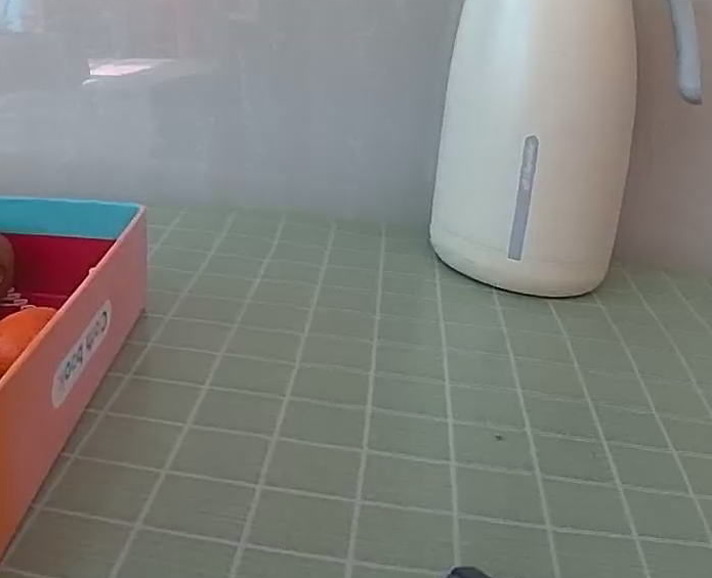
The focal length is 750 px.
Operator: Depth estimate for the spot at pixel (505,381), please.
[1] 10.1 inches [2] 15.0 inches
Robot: [2]
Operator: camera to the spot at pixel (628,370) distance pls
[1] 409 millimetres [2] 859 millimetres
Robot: [1]
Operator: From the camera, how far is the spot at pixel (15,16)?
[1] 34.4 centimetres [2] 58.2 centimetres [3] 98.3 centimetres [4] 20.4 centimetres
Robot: [2]
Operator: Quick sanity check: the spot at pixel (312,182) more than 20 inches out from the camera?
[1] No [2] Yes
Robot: [2]
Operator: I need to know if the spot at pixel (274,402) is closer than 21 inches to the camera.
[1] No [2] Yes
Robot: [2]
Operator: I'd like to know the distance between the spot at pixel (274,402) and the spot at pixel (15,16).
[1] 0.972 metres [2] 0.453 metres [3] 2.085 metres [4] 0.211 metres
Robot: [2]
